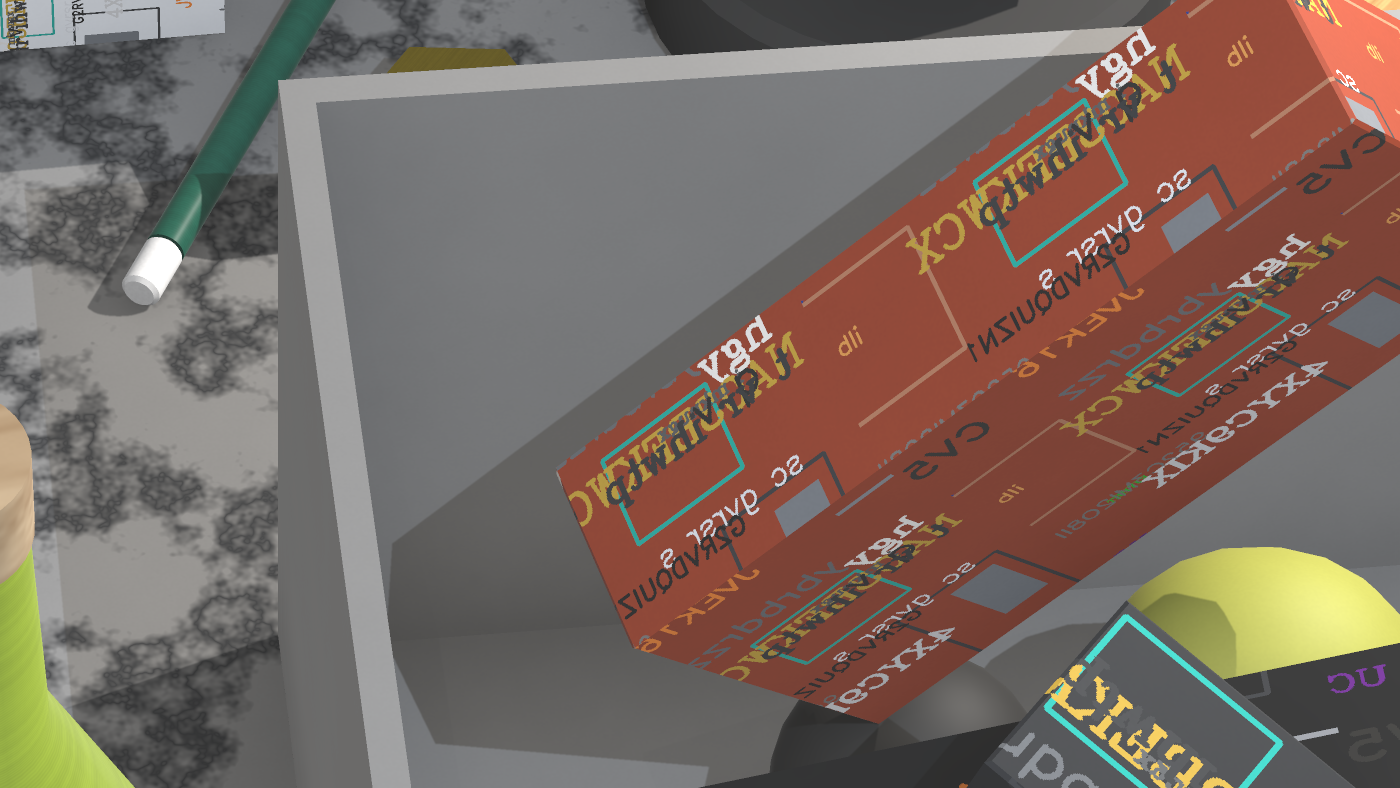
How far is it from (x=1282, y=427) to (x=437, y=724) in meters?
0.220

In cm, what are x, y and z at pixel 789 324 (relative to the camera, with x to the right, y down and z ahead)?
(1.7, -1.3, 110.7)

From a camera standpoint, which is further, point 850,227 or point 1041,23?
point 1041,23

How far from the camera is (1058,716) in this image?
100.5 centimetres

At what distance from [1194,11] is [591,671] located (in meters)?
0.268

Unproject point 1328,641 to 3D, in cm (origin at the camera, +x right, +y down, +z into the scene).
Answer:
(12.0, 4.7, 112.9)

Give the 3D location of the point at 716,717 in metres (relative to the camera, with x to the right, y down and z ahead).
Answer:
(0.004, 0.069, 1.270)

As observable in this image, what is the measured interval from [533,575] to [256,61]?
18.0cm

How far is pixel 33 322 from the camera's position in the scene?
4.396 feet

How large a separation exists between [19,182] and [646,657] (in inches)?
7.92

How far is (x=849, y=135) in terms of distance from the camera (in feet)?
3.875

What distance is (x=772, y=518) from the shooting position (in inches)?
43.29

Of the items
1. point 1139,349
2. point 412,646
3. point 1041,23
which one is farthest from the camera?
point 1041,23

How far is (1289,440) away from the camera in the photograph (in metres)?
1.272

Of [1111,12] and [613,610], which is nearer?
[613,610]

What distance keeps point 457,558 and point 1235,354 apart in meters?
0.223

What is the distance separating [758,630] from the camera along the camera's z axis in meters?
1.125

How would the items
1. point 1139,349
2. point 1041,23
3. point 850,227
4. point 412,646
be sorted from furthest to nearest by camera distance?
point 1041,23, point 412,646, point 850,227, point 1139,349

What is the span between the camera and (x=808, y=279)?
1106 mm

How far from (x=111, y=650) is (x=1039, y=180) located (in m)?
0.288

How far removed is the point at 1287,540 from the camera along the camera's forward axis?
4.255 ft

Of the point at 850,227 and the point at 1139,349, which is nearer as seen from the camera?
the point at 1139,349

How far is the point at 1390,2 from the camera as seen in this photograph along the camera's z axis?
4.706ft
